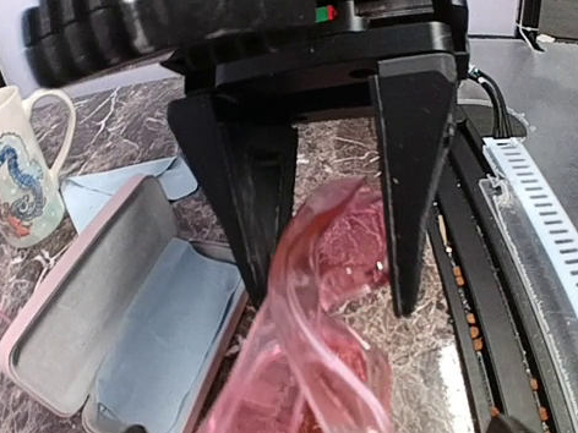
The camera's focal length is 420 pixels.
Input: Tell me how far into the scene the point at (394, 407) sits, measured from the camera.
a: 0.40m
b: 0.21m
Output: b
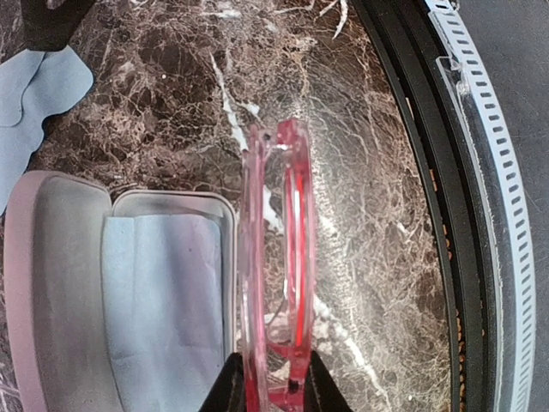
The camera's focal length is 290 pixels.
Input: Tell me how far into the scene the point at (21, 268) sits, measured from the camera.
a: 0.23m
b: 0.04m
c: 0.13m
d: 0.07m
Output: d
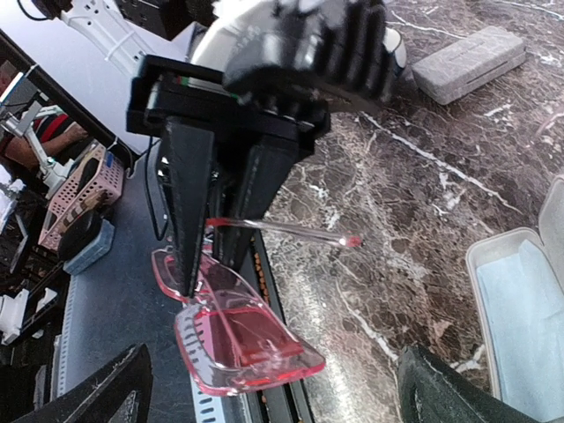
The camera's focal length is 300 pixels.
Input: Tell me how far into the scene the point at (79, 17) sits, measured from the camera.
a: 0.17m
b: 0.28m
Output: b
